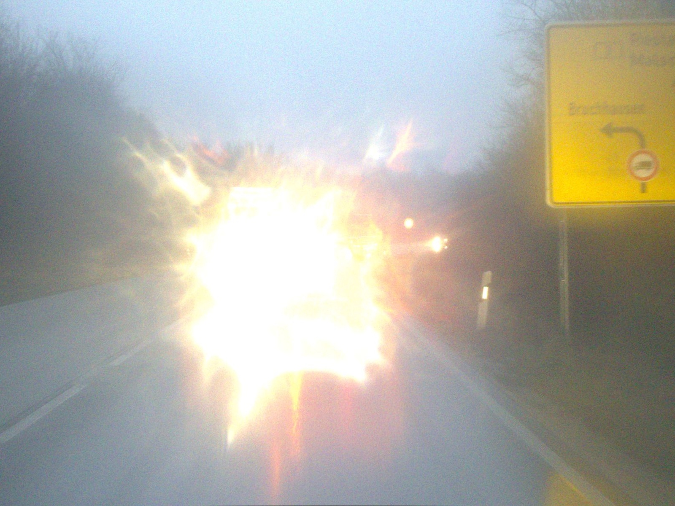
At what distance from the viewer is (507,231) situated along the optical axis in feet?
64.9

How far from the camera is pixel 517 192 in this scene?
19.8m

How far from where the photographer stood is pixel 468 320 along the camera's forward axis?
19.9 m

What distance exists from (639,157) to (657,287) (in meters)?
1.77

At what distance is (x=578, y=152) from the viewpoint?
19666 millimetres

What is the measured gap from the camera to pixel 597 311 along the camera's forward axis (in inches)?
775

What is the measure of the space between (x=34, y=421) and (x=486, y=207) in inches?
390

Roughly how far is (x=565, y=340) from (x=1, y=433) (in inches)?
419

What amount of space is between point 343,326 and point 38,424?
18174 mm

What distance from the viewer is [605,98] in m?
19.6

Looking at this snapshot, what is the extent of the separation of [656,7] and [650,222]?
2886 mm

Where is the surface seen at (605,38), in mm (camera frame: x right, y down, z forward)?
(3619, -2883, 19589)

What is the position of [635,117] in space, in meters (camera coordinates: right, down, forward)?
(4.03, -1.82, 19.60)

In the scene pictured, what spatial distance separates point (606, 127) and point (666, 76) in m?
1.05

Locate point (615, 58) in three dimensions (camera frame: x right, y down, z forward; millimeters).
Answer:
(3757, -2610, 19585)

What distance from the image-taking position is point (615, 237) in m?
19.7

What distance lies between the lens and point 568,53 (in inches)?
774

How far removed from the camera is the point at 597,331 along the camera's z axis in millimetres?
19758
